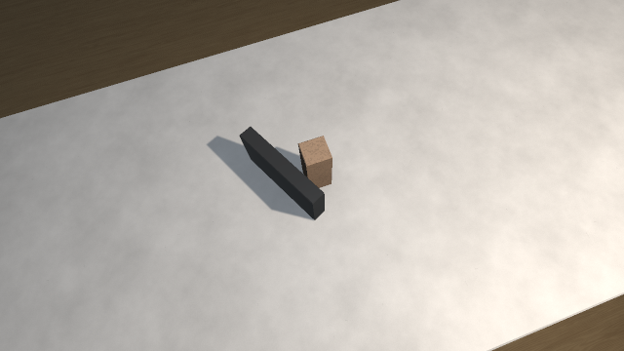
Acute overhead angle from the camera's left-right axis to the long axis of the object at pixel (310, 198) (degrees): 45
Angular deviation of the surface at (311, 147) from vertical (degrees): 90
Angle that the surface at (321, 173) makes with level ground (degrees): 90
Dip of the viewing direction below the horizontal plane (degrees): 66
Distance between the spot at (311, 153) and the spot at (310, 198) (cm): 5
